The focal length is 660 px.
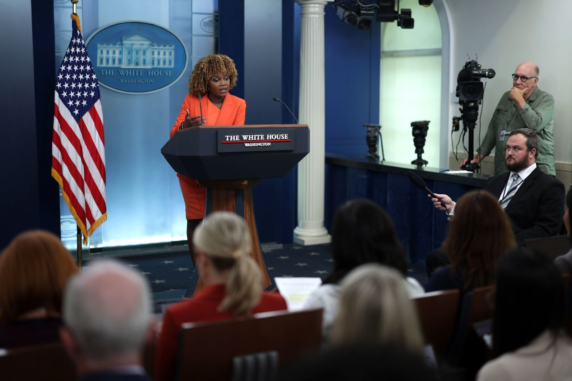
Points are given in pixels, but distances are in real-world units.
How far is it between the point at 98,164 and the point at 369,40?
150 inches

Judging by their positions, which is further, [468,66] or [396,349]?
[468,66]

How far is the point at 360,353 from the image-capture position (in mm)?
809

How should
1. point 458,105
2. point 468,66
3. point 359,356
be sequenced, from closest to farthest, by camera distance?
1. point 359,356
2. point 468,66
3. point 458,105

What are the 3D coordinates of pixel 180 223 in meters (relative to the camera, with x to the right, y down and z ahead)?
(-1.01, 0.32, 6.31)

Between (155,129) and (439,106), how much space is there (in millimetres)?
3461

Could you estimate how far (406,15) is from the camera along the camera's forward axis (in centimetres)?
700

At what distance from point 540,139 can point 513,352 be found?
4554mm

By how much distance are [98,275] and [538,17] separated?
6128 millimetres

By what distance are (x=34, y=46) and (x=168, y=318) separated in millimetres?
3968

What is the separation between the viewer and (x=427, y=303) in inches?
79.2

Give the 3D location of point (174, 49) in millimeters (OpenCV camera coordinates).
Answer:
(-1028, -1293, 6074)

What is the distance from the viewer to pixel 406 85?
8047 mm

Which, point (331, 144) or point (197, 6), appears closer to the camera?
point (197, 6)

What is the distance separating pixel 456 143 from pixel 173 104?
126 inches

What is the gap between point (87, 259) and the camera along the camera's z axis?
5.81m

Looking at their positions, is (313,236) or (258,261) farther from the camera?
(313,236)

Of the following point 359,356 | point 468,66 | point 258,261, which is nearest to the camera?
point 359,356

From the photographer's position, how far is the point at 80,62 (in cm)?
507

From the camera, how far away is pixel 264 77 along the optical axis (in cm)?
609

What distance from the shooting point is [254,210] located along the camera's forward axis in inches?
247

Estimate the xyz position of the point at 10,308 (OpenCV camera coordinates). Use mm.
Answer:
(-734, 315, 1761)

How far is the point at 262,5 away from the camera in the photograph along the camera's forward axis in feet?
19.8
